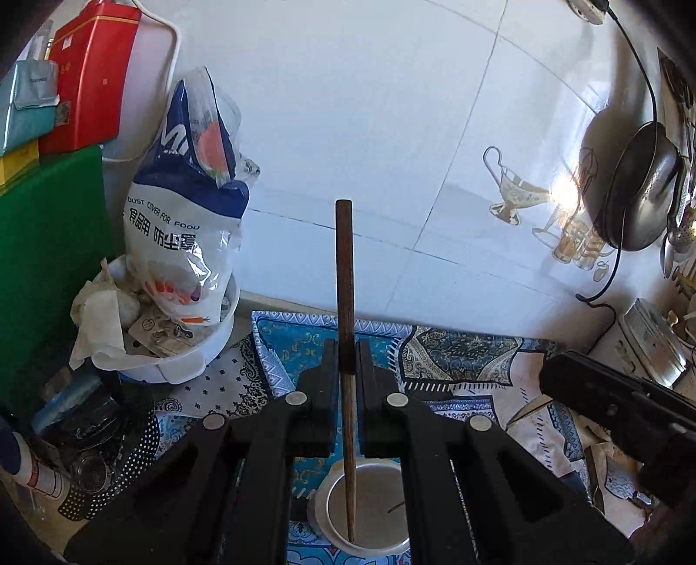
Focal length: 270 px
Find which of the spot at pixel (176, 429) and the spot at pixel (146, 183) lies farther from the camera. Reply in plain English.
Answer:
Of the pair the spot at pixel (176, 429) and the spot at pixel (146, 183), the one farther out is the spot at pixel (176, 429).
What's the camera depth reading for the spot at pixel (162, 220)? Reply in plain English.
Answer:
The distance between the camera and the spot at pixel (162, 220) comes out to 17.6 centimeters.
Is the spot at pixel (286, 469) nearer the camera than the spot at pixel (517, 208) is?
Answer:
Yes
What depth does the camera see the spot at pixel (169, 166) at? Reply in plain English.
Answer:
The image puts the spot at pixel (169, 166) at a depth of 15.0 centimeters.
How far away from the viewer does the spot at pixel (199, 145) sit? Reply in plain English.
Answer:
Looking through the camera, the spot at pixel (199, 145) is about 14.4 centimeters away.
